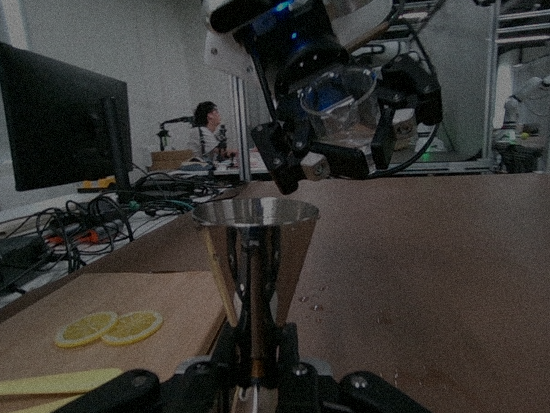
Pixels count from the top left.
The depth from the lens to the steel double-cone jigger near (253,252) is 11.1 cm.
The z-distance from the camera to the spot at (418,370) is 29.0 cm.
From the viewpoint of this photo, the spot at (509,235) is 61.9 cm away.
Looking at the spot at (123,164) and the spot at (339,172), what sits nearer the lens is the spot at (339,172).
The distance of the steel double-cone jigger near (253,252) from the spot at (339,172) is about 16.6 cm.
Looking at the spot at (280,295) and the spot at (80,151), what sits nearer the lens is the spot at (280,295).
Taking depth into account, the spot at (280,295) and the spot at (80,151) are 103.8 cm apart.
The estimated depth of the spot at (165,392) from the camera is 11.2 cm.
